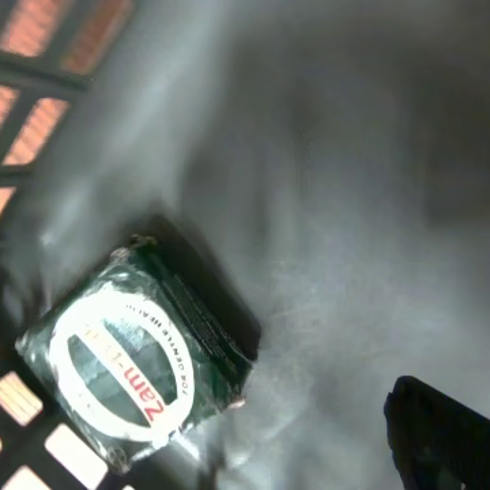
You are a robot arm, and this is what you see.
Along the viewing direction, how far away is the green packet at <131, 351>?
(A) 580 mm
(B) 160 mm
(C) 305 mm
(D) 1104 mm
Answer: B
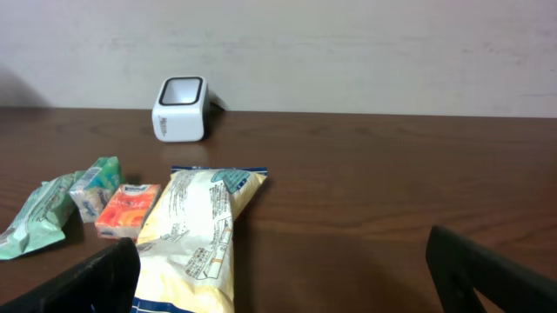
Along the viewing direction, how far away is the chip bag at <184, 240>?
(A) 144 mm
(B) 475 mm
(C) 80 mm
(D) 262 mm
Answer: D
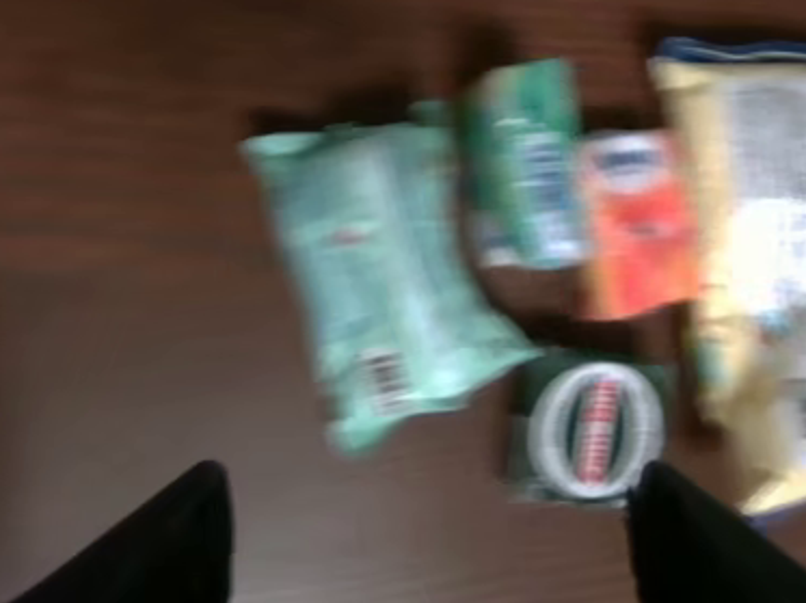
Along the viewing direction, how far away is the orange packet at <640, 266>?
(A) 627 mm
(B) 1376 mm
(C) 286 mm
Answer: C
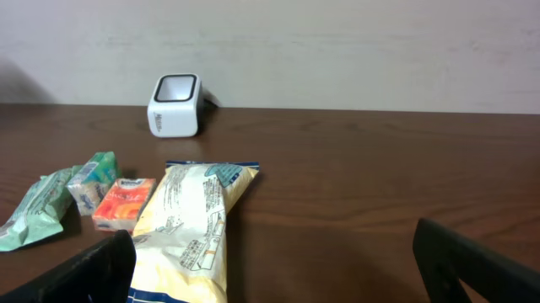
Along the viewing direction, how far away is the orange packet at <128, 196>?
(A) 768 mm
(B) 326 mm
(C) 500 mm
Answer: B
